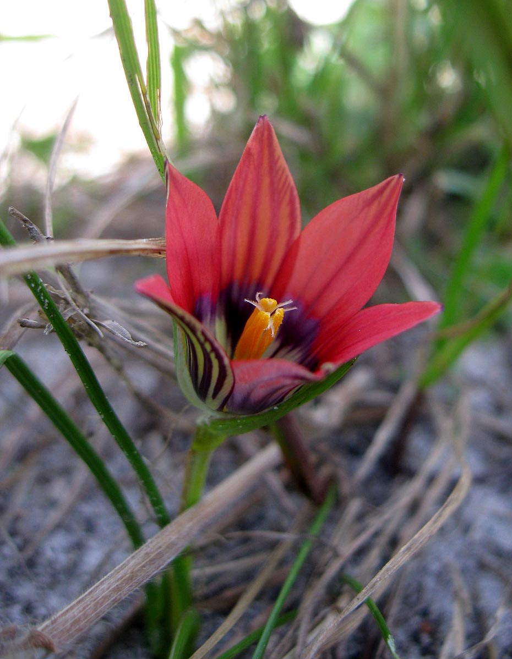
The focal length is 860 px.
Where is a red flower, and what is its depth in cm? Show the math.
Position in the image: (272, 283)
Edges: (177, 372), (399, 175)
Apparent size = √((399 - 177)² + (372 - 175)²) = 297 px
True size ≈ 3.6 cm
Depth = focal length · true size / apparent size = 860 · 3.6 / 297 = 10.4 cm
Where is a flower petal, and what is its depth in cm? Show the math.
Position in the image: (259, 214)
Edges: (241, 301), (266, 118)
Apparent size = √((266 - 241)² + (301 - 118)²) = 185 px
True size ≈ 2.3 cm
Depth = focal length · true size / apparent size = 860 · 2.3 / 185 = 10.7 cm
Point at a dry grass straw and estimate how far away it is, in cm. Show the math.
Position in the image: (154, 552)
Edges: (52, 639), (277, 451)
Apparent size = √((277 - 52)² + (639 - 451)²) = 293 px
True size ≈ 3.6 cm
Depth = focal length · true size / apparent size = 860 · 3.6 / 293 = 10.6 cm
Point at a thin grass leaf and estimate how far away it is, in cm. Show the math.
Position in the image: (474, 237)
Edges: (442, 325), (506, 145)
Apparent size = √((506 - 442)² + (325 - 145)²) = 191 px
True size ≈ 3.2 cm
Depth = focal length · true size / apparent size = 860 · 3.2 / 191 = 14.4 cm
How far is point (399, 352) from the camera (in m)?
0.189
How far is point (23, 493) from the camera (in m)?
0.140
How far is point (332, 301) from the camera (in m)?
0.108
